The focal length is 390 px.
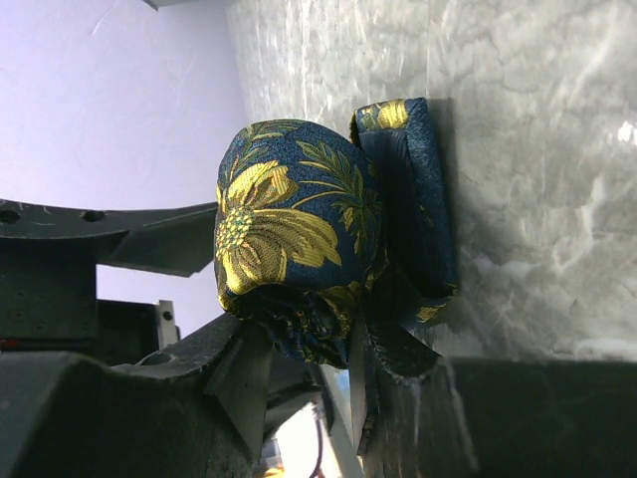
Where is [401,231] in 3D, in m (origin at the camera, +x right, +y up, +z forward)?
(0.022, 0.002, 0.113)

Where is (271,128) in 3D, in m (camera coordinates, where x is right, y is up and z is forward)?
(-0.015, 0.030, 0.107)

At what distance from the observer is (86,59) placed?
1.720ft

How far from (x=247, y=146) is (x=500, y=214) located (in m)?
0.066

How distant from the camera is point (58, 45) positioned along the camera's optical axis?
1.669 ft

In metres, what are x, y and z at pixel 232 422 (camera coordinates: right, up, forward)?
(-0.017, -0.034, 0.072)

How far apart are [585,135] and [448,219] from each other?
1.81 inches

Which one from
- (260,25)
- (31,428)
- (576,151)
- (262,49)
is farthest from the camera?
(262,49)

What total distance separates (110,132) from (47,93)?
89 mm

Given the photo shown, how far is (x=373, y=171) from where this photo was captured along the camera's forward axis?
0.111 meters

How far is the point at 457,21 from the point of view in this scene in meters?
0.081

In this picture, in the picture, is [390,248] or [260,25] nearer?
[390,248]

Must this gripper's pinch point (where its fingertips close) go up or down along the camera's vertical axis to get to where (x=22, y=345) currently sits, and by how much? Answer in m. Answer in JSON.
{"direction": "down", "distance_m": 0.026}

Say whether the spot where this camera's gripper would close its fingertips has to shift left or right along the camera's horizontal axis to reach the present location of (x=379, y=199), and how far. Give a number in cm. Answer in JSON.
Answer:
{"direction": "right", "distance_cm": 2.0}

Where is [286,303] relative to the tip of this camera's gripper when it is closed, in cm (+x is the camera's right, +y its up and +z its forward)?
(-0.6, 0.1, -4.3)

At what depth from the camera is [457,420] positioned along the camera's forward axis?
0.100 feet

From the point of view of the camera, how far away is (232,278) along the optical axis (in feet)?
0.308

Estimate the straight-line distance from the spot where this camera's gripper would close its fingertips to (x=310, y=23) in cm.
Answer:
11.9

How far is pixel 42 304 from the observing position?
0.558 ft

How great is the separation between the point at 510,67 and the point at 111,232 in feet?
0.574

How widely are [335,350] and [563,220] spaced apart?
7.6cm

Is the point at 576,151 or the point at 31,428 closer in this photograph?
the point at 31,428

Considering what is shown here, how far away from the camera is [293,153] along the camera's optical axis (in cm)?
10.1

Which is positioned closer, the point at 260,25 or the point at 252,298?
the point at 252,298

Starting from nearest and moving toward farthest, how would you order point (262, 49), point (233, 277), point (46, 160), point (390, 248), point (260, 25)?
1. point (233, 277)
2. point (390, 248)
3. point (260, 25)
4. point (262, 49)
5. point (46, 160)

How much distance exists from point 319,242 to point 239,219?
21 mm

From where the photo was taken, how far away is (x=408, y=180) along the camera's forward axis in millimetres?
102
